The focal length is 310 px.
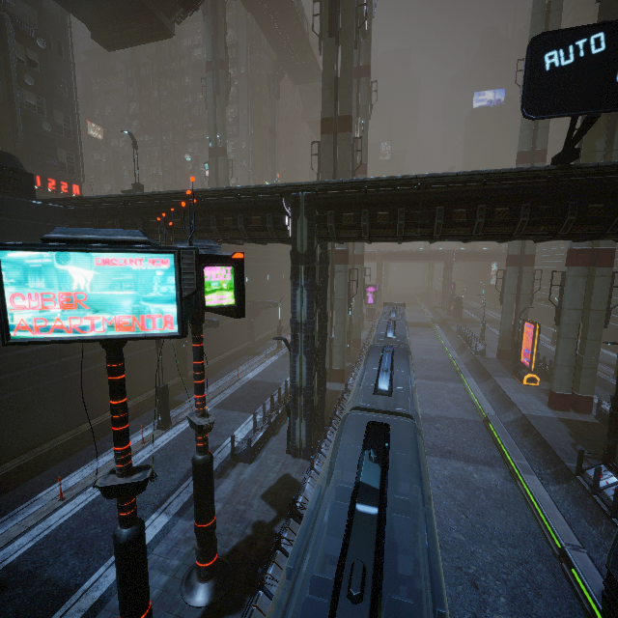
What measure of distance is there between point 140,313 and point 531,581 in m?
14.3

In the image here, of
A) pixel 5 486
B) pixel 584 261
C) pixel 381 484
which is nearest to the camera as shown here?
pixel 381 484

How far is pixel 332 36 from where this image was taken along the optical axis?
2038 cm

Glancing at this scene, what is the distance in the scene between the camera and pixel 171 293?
5121 millimetres

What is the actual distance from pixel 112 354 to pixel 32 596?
8.71m

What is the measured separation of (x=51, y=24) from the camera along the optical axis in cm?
2509

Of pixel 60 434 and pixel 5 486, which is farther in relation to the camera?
pixel 60 434

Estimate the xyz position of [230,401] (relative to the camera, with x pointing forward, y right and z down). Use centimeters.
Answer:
(2066, -526, 616)

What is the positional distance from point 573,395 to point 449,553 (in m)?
15.1

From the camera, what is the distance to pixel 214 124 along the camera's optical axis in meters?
34.8

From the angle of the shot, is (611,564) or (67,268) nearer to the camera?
(67,268)

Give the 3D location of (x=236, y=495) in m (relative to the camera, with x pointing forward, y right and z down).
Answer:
(12.24, -2.89, 7.40)

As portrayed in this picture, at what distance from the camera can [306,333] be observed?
13641 millimetres

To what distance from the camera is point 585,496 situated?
41.7 ft

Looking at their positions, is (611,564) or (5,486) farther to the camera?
(5,486)

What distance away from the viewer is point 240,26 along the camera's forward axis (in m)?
51.8

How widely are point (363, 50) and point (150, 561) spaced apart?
39684 millimetres

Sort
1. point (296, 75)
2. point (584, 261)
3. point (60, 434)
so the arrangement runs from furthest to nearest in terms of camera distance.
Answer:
point (296, 75), point (584, 261), point (60, 434)

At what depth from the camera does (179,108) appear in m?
57.0

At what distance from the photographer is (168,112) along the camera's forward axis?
55000mm

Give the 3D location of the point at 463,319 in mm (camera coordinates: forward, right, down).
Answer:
(53688, 26928, 1762)

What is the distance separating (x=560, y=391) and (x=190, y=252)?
78.0 feet

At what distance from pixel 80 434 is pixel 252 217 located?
14.8 metres
